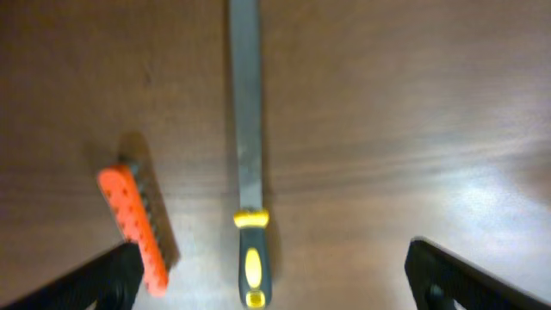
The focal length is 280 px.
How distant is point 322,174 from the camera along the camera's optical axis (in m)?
0.203

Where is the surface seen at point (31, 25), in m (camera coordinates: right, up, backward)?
(-0.145, 0.077, -0.164)

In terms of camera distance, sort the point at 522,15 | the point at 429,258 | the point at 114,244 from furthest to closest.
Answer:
the point at 114,244, the point at 522,15, the point at 429,258

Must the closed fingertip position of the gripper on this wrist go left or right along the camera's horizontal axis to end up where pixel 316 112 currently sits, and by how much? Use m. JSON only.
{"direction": "right", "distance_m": 0.027}

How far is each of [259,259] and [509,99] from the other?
20.2 cm

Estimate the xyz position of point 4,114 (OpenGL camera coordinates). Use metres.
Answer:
(-0.185, 0.028, -0.188)

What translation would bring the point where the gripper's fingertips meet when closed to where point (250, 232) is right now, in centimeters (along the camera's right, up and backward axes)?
(-1.9, -2.4, -11.4)

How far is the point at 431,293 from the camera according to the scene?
0.271 feet

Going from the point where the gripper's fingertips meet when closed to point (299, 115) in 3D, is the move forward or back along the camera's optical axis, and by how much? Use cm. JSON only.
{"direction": "forward", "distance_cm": 8.9}

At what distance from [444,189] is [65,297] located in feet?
0.734

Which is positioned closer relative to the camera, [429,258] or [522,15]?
[429,258]

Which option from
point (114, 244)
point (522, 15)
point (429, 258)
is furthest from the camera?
point (114, 244)

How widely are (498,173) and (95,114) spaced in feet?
0.936

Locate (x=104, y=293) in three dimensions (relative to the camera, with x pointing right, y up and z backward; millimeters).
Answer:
(-47, -37, -75)

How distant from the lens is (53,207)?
22.2 centimetres

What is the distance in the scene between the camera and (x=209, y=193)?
21.2 centimetres

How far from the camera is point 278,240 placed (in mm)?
231

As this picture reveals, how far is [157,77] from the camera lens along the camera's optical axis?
0.175 meters

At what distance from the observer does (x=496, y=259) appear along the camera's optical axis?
0.772 ft

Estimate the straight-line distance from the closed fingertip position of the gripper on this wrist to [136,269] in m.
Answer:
0.046

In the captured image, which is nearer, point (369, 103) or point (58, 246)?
point (369, 103)

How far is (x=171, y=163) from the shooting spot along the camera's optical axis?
202mm

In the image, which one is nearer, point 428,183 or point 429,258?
point 429,258

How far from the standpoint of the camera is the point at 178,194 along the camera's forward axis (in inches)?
8.38

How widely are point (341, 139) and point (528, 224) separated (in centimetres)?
17.0

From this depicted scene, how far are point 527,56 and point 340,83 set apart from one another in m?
0.111

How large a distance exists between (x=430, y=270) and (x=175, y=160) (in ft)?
0.559
